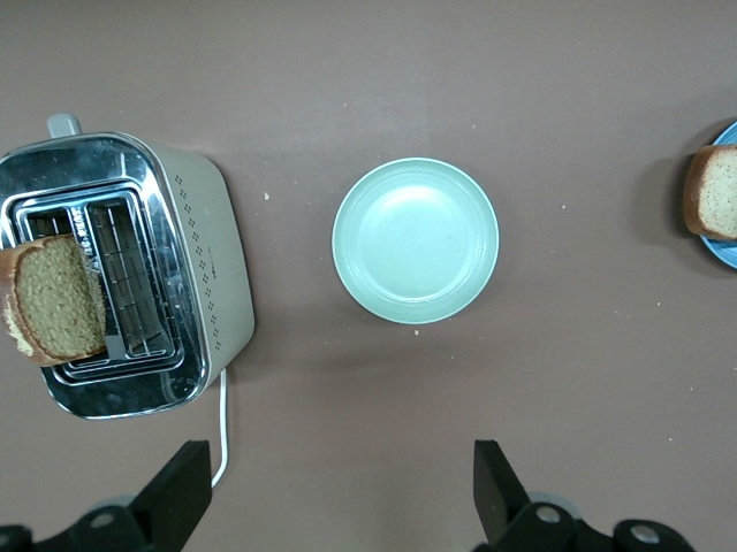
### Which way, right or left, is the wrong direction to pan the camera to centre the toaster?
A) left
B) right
B

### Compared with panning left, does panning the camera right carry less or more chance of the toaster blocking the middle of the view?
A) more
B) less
B

